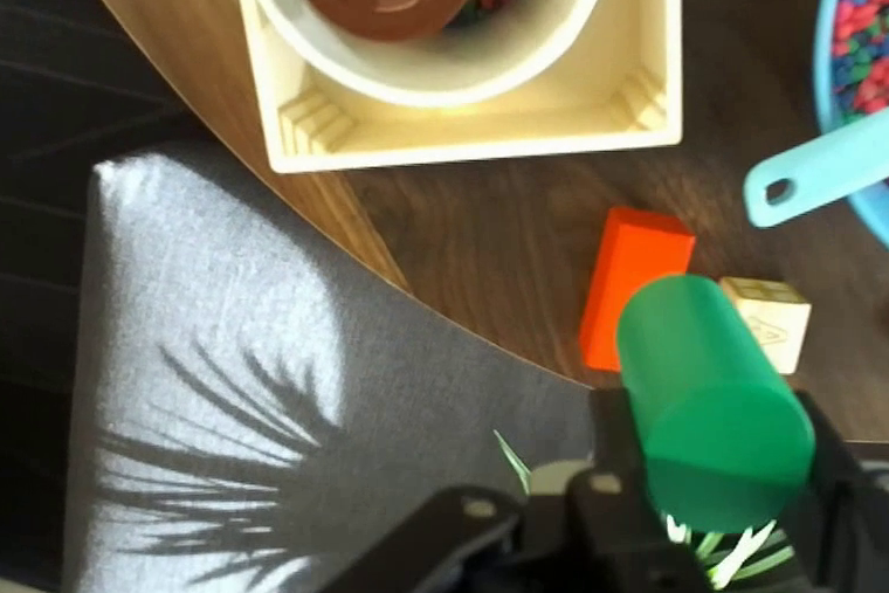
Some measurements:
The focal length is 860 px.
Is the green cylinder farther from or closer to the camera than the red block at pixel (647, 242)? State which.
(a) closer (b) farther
a
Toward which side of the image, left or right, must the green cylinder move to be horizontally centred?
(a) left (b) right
a
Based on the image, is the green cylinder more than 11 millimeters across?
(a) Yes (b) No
a
